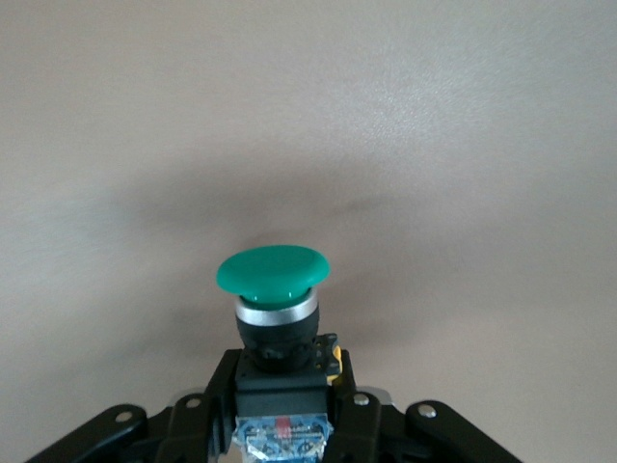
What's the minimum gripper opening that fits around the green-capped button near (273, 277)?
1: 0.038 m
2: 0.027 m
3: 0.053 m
1
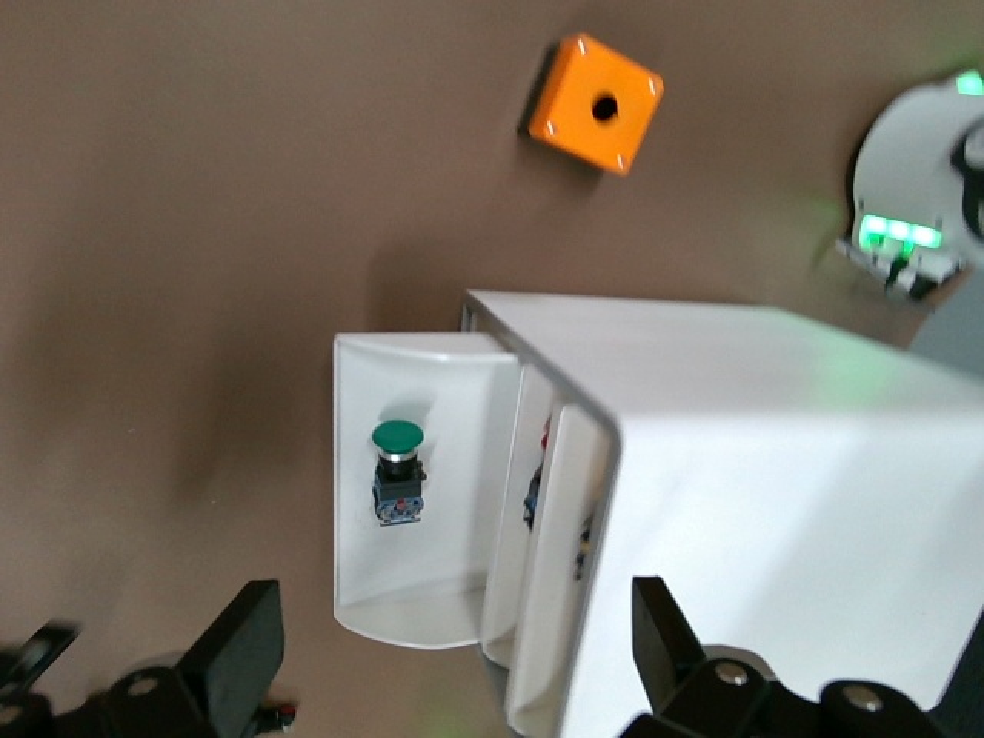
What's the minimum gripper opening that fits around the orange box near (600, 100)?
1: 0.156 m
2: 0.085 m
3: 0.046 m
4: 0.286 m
2
